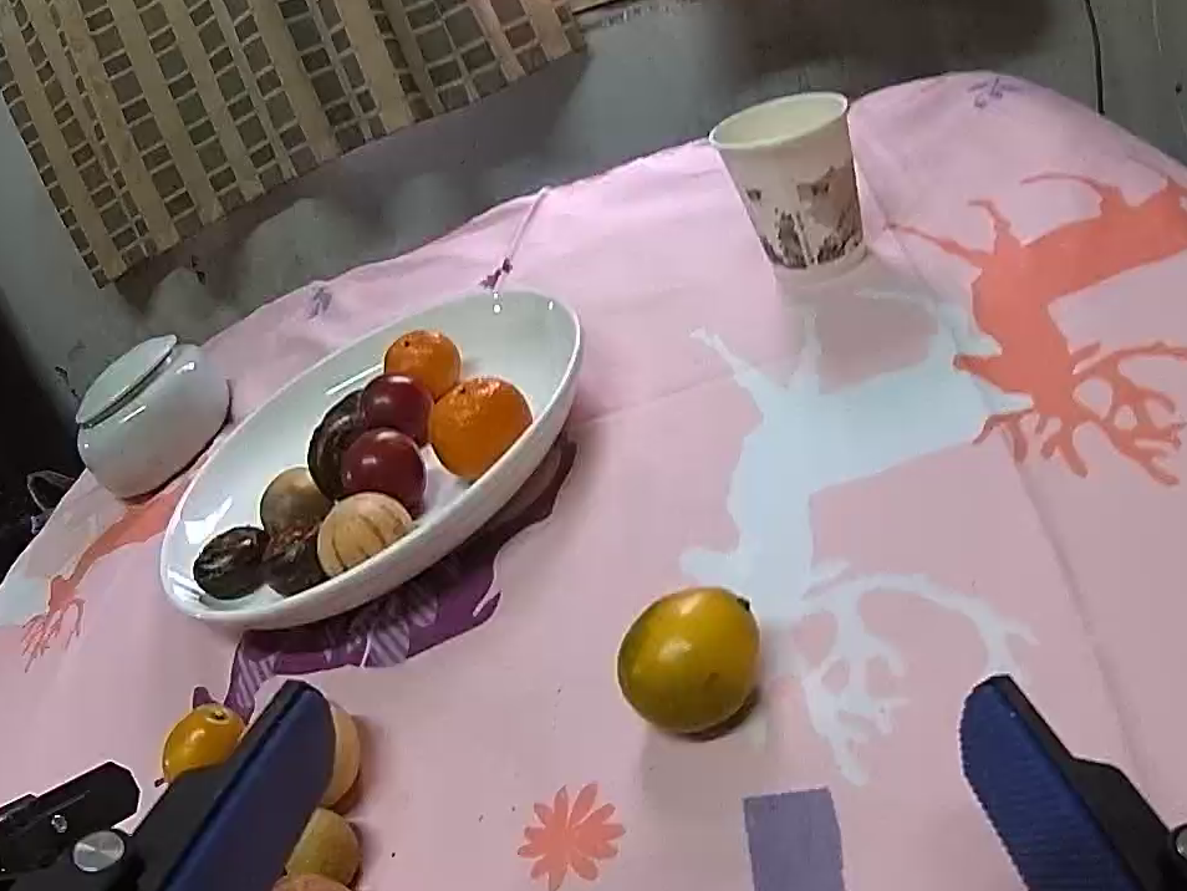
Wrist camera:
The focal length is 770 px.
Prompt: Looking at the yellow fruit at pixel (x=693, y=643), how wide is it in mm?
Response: 38

